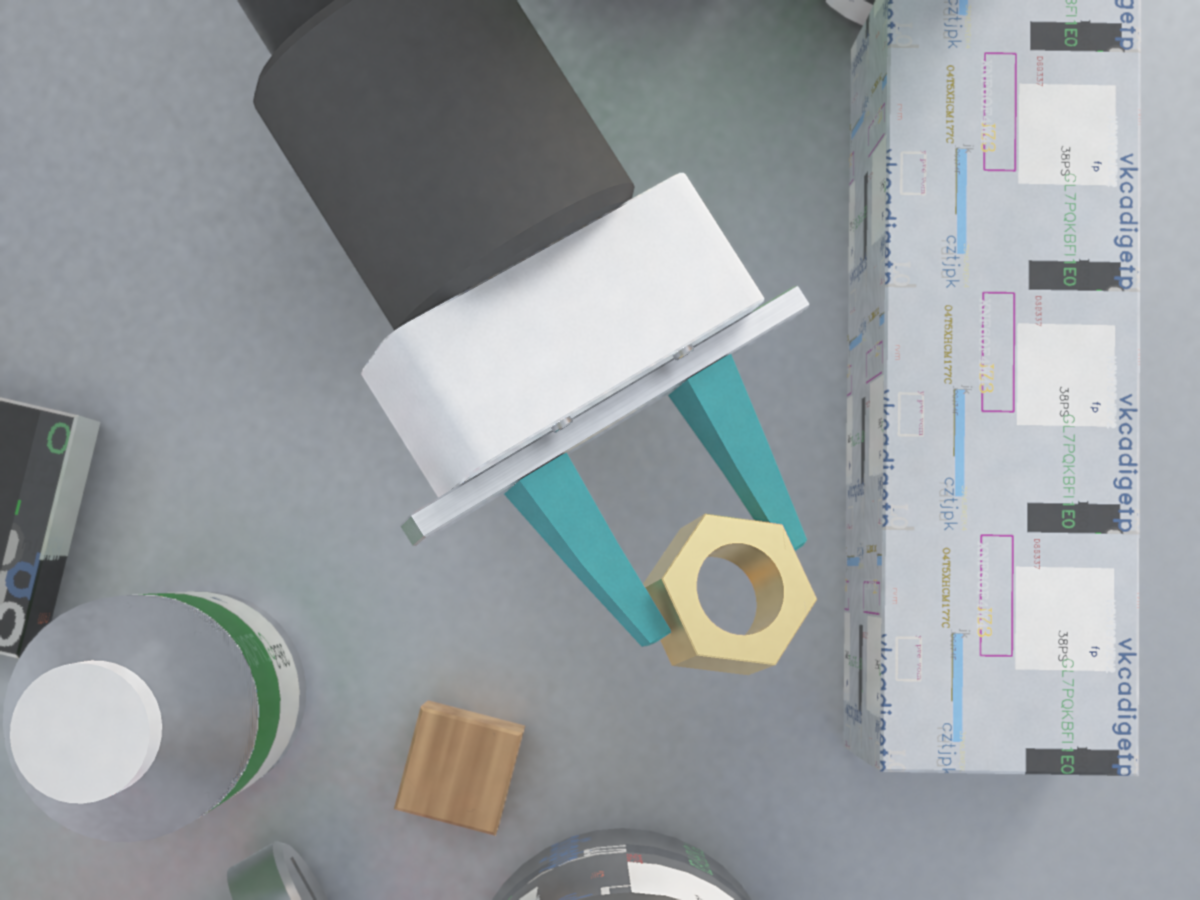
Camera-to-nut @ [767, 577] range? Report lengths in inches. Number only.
18.5
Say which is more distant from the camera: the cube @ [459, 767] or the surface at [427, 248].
cube @ [459, 767]
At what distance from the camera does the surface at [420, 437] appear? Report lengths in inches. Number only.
17.9
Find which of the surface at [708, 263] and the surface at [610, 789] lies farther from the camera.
surface at [610, 789]
